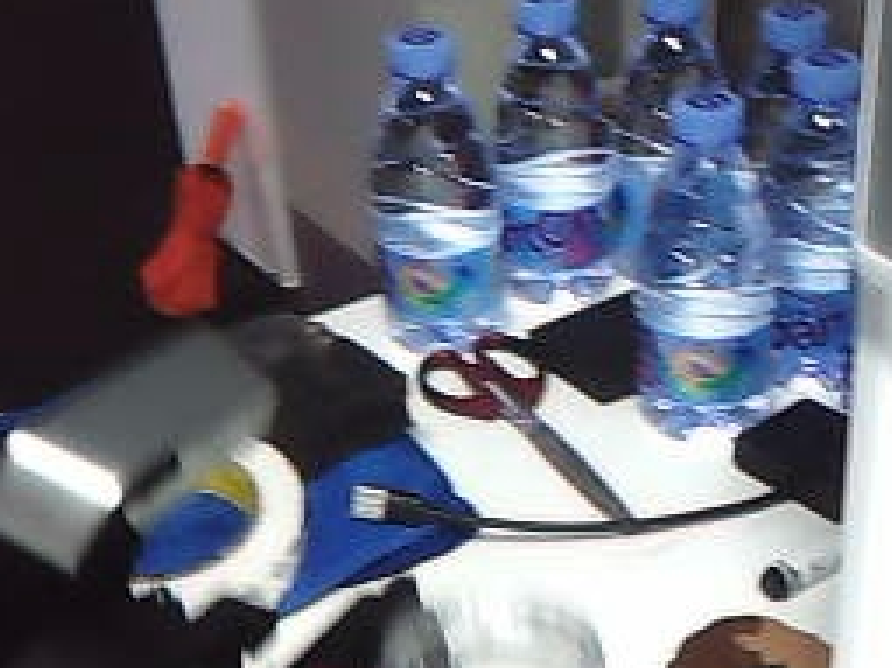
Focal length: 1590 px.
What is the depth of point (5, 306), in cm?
255.9
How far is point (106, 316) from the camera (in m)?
2.52
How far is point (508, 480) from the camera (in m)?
0.76
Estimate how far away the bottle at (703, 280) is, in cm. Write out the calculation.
Real size ≈ 15.9 cm
Endpoints: (703, 92), (703, 424)
Apparent size = 424 - 92 = 332 px
Distance from the camera = focal length * real size / apparent size = 1590 * 15.9 / 332 = 76.1 cm
